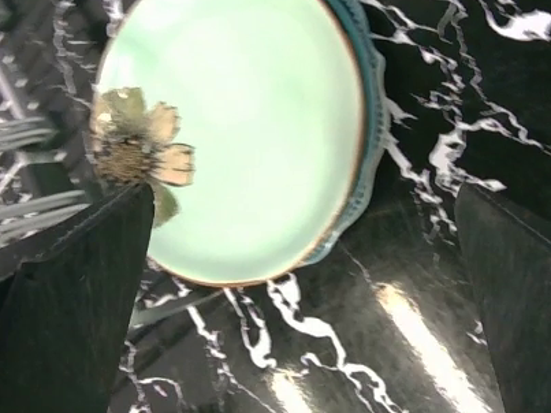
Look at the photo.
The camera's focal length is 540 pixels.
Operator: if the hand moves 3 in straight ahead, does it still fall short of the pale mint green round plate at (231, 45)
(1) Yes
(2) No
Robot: 1
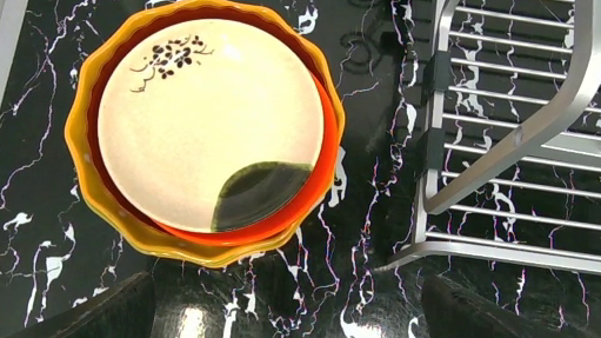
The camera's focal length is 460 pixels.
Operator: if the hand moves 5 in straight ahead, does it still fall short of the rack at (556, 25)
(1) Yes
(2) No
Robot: 1
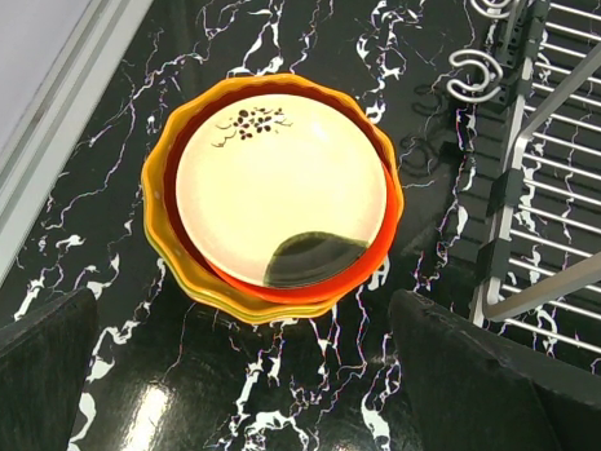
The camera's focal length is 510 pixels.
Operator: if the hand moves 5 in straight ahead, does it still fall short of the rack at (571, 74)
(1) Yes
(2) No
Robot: 1
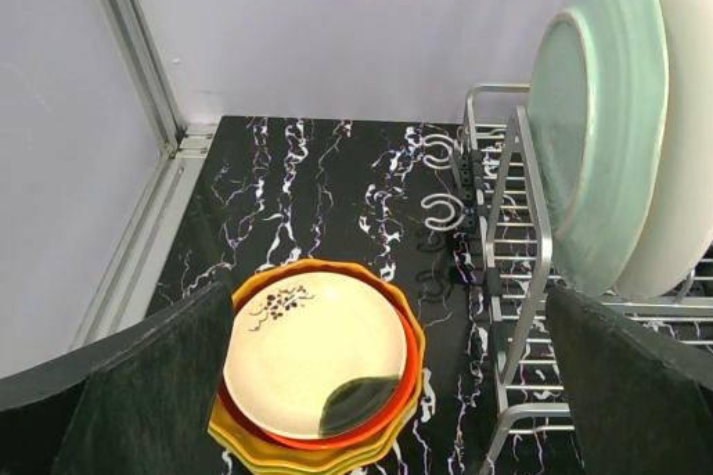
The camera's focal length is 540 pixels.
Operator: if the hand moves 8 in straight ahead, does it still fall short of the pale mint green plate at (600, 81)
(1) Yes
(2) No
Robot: 2
